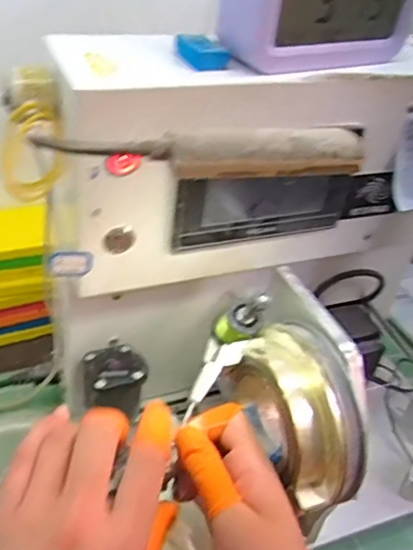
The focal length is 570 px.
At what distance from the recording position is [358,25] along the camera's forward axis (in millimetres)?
385

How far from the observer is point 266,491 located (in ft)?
1.156

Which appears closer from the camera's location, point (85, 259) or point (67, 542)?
point (67, 542)

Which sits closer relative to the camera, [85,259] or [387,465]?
[85,259]

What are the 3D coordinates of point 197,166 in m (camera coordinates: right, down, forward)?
(-0.004, -0.046, 0.239)

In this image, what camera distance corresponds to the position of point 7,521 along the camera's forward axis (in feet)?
0.963

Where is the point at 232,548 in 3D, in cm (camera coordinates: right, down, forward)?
(1.4, 15.5, 33.4)

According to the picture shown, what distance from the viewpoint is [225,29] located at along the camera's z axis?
34.9 centimetres

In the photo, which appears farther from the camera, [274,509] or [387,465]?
[387,465]

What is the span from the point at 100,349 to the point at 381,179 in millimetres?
264

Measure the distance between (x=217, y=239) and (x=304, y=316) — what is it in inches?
3.18

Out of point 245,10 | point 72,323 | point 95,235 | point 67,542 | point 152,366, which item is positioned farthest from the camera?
point 152,366

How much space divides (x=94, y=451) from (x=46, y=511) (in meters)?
0.037

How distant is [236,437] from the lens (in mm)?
376

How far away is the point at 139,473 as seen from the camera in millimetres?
305

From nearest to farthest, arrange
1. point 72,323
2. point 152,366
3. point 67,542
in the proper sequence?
point 67,542, point 72,323, point 152,366

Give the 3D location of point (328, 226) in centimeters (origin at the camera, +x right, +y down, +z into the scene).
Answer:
(9.5, -3.8, 45.1)

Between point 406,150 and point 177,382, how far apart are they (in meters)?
0.284

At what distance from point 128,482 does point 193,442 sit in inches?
2.75

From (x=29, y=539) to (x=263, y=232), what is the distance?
0.250 meters

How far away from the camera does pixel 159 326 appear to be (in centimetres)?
50.5

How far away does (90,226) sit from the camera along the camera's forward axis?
0.369 metres

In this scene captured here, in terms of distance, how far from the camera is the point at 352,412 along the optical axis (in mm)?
351
